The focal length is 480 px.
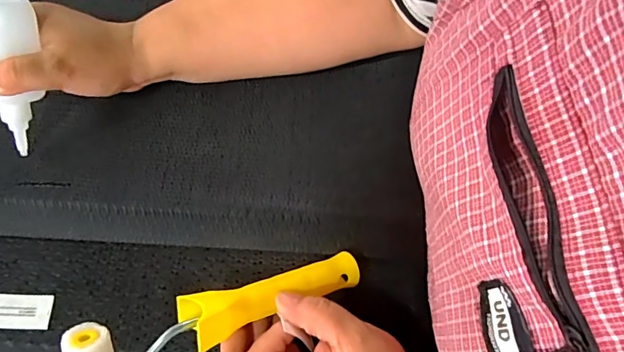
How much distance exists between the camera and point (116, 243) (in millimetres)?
376

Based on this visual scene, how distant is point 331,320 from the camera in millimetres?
302

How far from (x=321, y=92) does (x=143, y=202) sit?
17.4cm

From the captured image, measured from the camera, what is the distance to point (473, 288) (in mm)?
252

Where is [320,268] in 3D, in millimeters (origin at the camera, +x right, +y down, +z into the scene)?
(6, 67, 349)

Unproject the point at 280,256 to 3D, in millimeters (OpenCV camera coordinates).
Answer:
(-26, 64, 380)

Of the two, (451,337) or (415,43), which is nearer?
(451,337)

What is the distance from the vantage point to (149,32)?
36.5cm

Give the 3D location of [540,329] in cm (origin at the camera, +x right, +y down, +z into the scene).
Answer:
(9.8, 6.6, 21.0)

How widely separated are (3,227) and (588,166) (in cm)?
40.1

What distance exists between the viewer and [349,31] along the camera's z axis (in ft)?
1.241

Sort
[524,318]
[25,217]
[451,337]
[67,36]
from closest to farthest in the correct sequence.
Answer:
[524,318] < [451,337] < [67,36] < [25,217]

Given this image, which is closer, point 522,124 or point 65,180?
point 522,124

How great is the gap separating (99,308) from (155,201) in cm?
9.2

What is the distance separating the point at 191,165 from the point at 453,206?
224 mm

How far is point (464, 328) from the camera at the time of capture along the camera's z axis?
0.851 ft

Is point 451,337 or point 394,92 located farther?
point 394,92

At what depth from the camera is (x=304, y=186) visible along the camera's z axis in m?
0.393

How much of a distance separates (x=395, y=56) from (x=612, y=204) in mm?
250

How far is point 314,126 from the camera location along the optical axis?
0.404m

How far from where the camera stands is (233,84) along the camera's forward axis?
1.352ft

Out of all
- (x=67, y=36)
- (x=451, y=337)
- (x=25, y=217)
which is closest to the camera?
(x=451, y=337)

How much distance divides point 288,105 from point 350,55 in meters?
0.065
